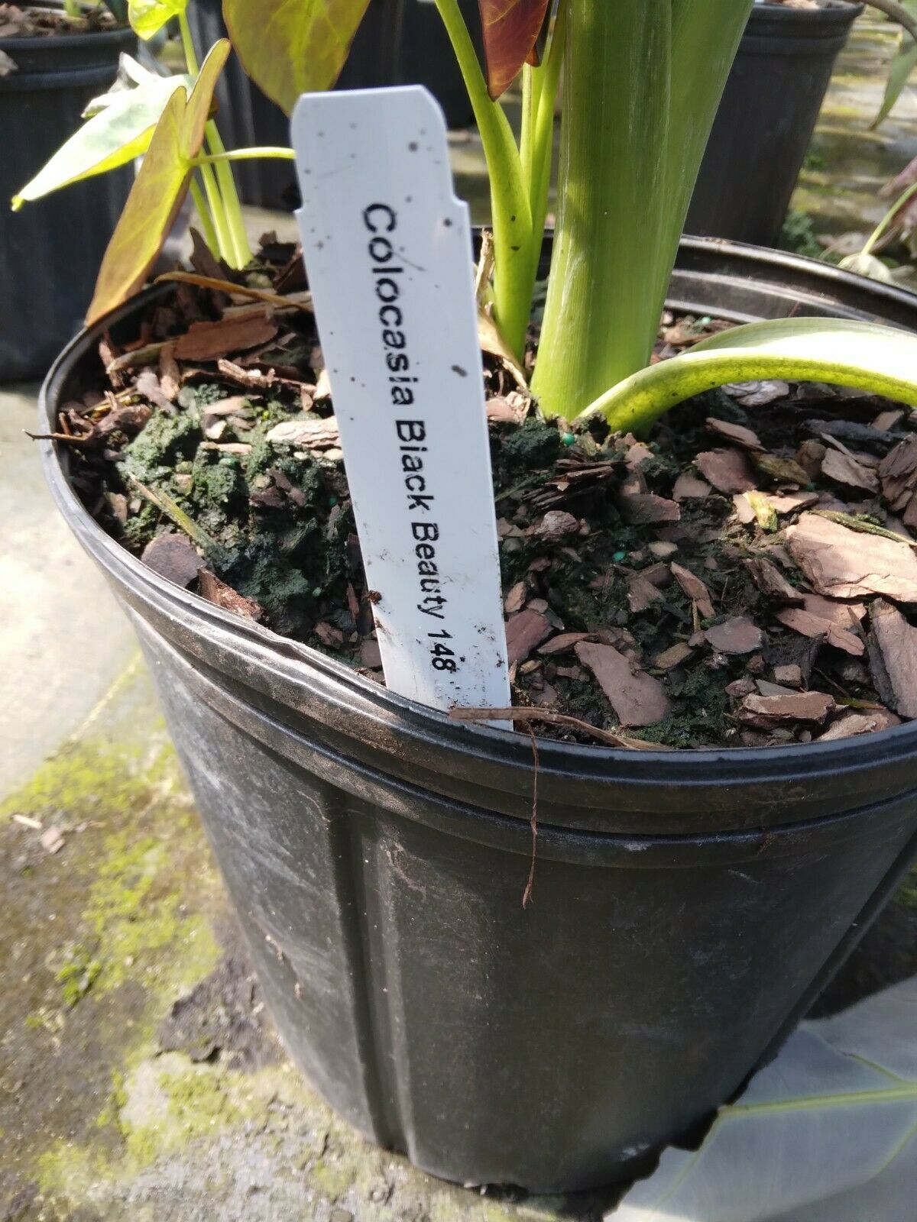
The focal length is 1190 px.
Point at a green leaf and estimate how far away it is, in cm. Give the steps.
Location: (157, 189)
Edges: (93, 321), (223, 38)
Size in pixels = sqrt((223 - 93)^2 + (321 - 38)^2) = 311 px
Actual size: about 9.0 cm
Distance from the camera = focal length * actual size / size in pixels = 1190 * 9.0 / 311 = 34.4 cm
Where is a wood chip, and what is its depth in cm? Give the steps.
Location: (225, 336)
Edges: (175, 350), (277, 324)
Size in pixels = sqrt((277 - 175)^2 + (350 - 324)^2) = 105 px
Actual size: about 3.5 cm
Distance from the camera = focal length * actual size / size in pixels = 1190 * 3.5 / 105 = 39.7 cm
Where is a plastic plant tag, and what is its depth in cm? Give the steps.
Location: (405, 385)
Edges: (361, 92), (454, 703)
Size in pixels = sqrt((454 - 361)^2 + (703 - 92)^2) = 618 px
Actual size: about 11.6 cm
Distance from the camera = focal length * actual size / size in pixels = 1190 * 11.6 / 618 = 22.3 cm
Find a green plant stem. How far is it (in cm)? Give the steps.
Location: (230, 199)
Edges: (211, 120), (246, 266)
Size in pixels = sqrt((246 - 211)^2 + (266 - 120)^2) = 150 px
Actual size: about 5.6 cm
Distance from the camera = focal length * actual size / size in pixels = 1190 * 5.6 / 150 = 44.4 cm
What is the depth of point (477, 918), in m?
0.302
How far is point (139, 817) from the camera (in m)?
0.504
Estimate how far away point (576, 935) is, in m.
0.297
